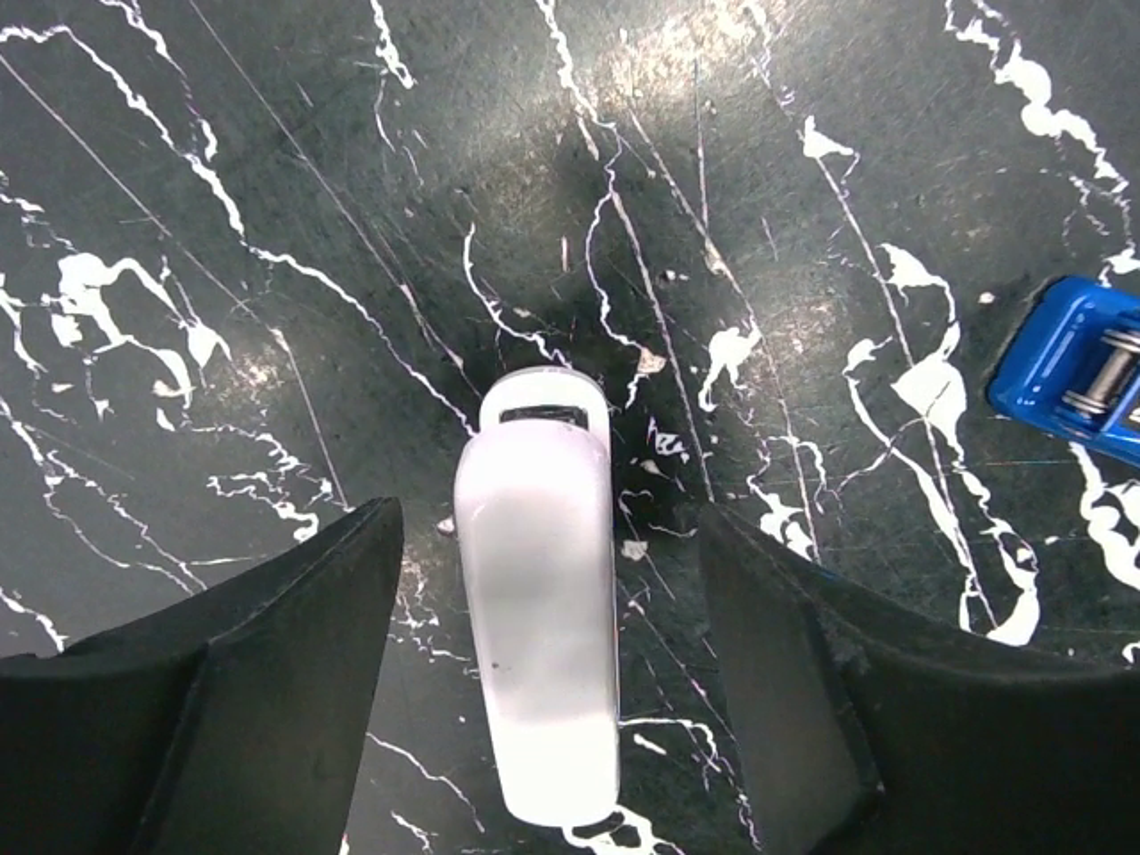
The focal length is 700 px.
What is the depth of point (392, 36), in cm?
14.2
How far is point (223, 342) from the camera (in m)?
0.17
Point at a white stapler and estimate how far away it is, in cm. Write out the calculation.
Position in the image: (531, 480)
Opposite edges: (468, 599), (612, 594)
Span in the image = sqrt((612 - 468)**2 + (599 - 594)**2) = 144 px
Physical span ~ 2.7 cm
Depth = focal length * physical span / span in the image = 700 * 2.7 / 144 = 13.1 cm
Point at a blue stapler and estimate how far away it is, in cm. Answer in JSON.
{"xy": [1066, 378], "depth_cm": 14.4}
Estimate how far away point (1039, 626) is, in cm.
18.0
